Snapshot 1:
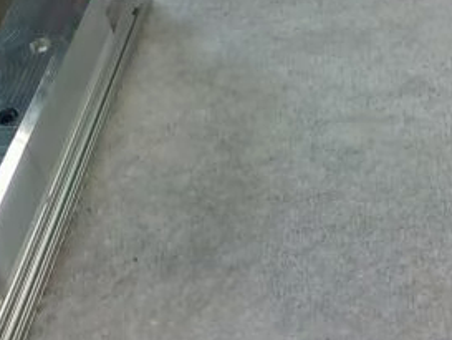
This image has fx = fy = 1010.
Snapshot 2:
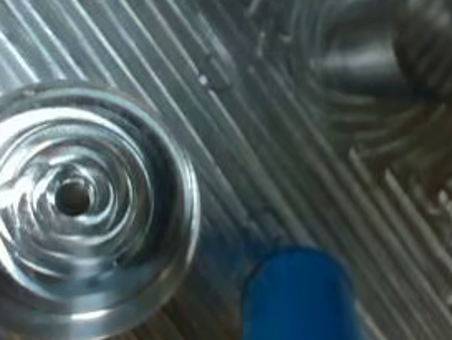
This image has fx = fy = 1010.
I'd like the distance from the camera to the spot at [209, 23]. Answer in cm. 15.7 cm
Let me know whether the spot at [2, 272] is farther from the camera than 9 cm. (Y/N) Y
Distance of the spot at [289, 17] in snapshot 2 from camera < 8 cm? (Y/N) N
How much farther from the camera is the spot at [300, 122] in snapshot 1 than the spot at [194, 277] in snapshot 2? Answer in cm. 32.0 cm
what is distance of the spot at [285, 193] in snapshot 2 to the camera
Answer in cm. 16.1 cm
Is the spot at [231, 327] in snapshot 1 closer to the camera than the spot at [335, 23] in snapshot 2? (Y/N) N
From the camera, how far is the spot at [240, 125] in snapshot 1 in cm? 48.8 cm
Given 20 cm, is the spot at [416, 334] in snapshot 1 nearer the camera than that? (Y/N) N
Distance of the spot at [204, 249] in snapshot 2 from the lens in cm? 16.0 cm
